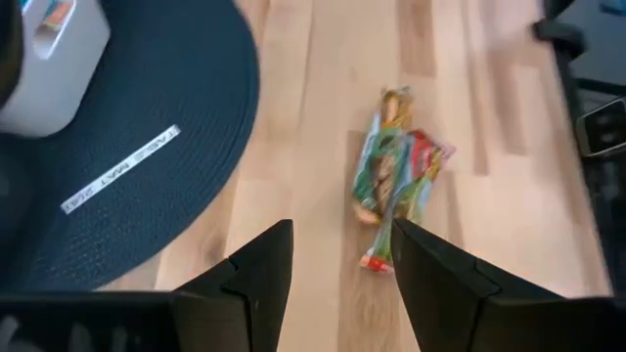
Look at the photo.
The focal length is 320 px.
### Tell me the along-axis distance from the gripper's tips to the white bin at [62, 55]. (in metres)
0.139 m

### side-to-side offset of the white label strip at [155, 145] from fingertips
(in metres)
0.138 m to the left

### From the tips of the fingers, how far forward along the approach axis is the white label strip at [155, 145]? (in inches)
5.9 in

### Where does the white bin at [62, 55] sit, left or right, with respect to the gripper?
left

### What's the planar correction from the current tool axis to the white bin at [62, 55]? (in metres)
0.188 m to the left / 0.062 m up

